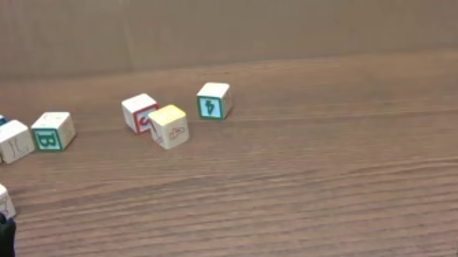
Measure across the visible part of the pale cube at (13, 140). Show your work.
Actual span ≈ 3.7 cm
Opposite edges: (5, 124), (21, 156)
Span in pixels = √((21 - 5)² + (156 - 124)²) = 36 px
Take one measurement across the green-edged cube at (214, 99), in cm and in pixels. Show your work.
Actual span ≈ 4.0 cm
Opposite edges: (214, 84), (214, 119)
Span in pixels = 119 - 84 = 35 px
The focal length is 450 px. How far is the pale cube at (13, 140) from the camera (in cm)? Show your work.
Distance from the camera = focal length × actual span / span in pixels = 450 × 3.7 / 36 = 46.2 cm
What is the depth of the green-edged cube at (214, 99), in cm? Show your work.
Distance from the camera = focal length × actual span / span in pixels = 450 × 4.0 / 35 = 51.4 cm
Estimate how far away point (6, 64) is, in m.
0.641
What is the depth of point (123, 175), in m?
0.422
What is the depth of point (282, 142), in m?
0.450
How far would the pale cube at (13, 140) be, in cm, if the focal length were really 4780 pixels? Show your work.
Distance from the camera = focal length × actual span / span in pixels = 4780 × 3.7 / 36 = 491.3 cm
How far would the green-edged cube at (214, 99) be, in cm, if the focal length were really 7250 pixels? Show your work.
Distance from the camera = focal length × actual span / span in pixels = 7250 × 4.0 / 35 = 828.6 cm
